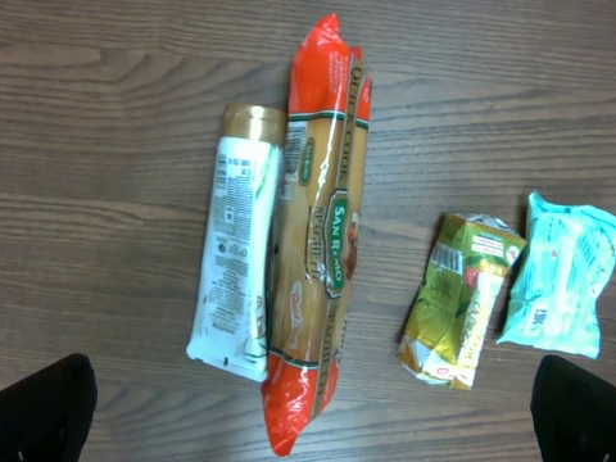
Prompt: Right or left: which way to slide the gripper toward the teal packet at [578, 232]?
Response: I'd say right.

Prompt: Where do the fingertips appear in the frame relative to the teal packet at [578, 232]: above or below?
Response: In the frame, the fingertips are below the teal packet at [578, 232].

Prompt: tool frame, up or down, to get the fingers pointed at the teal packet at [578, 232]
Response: Shift down.

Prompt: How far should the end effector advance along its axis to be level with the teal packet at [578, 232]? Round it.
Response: 23cm more.

